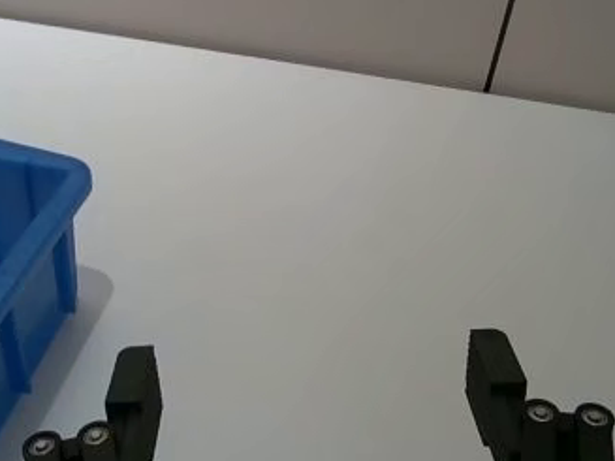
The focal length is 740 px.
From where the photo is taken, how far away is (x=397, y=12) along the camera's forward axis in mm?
527

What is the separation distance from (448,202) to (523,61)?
16.2 cm

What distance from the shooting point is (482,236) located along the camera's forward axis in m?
0.423

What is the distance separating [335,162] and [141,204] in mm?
123

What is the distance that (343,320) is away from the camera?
0.366 meters

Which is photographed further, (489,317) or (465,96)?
(465,96)

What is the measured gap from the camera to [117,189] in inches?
16.54

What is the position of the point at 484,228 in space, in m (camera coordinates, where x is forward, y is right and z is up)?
(0.429, 0.101, 0.002)

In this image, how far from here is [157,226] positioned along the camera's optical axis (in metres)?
0.401

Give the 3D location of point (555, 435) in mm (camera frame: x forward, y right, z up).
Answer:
(149, 49, -40)

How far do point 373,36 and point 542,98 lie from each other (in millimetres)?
137

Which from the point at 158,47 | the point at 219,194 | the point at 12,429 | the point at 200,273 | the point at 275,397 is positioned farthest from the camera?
the point at 158,47

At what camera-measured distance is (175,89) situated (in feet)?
1.647

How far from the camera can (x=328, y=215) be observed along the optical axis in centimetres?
42.3

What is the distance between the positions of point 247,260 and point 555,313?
16.1cm

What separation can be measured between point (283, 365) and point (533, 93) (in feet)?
1.059

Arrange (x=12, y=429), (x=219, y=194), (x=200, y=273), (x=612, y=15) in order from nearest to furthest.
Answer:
(x=12, y=429) < (x=200, y=273) < (x=219, y=194) < (x=612, y=15)

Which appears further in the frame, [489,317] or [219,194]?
[219,194]

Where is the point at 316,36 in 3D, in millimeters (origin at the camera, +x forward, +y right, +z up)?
(548, 7, 146)

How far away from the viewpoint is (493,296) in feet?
1.282

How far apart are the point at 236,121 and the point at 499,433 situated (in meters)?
0.357

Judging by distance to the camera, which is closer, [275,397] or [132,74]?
[275,397]

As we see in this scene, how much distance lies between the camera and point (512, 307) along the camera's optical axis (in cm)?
38.6
